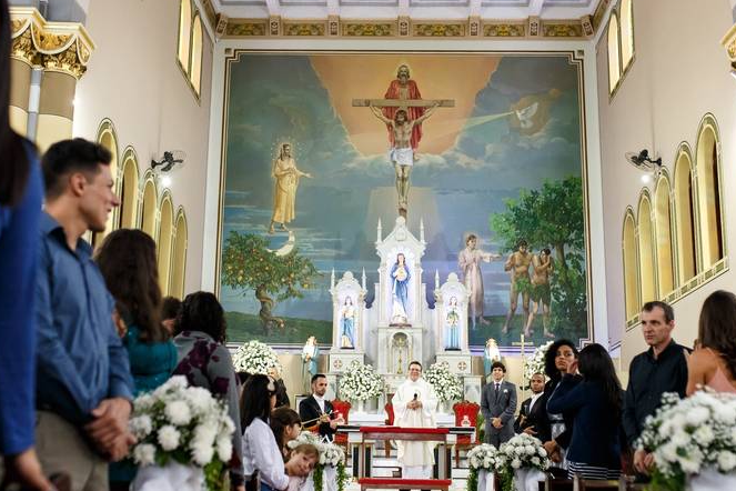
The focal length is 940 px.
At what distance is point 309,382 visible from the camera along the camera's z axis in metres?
16.8

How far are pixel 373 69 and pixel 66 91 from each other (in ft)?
33.9

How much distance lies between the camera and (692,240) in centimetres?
1360

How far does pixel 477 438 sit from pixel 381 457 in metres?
4.07

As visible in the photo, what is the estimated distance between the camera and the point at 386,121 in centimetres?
1895

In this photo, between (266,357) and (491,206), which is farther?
(491,206)

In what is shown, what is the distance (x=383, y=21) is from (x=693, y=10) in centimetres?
789

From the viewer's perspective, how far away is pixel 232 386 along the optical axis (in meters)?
4.01

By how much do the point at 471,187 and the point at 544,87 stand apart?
2593 millimetres

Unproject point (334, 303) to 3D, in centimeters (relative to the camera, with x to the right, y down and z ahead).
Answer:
(-62, 108, 1758)

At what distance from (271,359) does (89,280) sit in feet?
43.1

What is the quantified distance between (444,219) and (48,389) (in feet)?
53.0

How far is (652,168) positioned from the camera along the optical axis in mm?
14671

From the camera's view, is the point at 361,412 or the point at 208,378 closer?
the point at 208,378

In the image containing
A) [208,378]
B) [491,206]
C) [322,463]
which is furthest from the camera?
[491,206]

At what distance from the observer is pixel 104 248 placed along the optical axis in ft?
10.9

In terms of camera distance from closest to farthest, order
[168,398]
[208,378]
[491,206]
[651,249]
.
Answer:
[168,398]
[208,378]
[651,249]
[491,206]

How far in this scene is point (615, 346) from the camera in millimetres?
17117

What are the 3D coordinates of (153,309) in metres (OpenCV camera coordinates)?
(-0.76, 0.23, 3.34)

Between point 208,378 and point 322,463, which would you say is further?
point 322,463

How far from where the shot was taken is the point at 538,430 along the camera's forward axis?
7277mm

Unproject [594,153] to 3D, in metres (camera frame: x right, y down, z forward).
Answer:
(4.44, -1.80, 18.48)

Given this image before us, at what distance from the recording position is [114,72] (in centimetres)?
1284
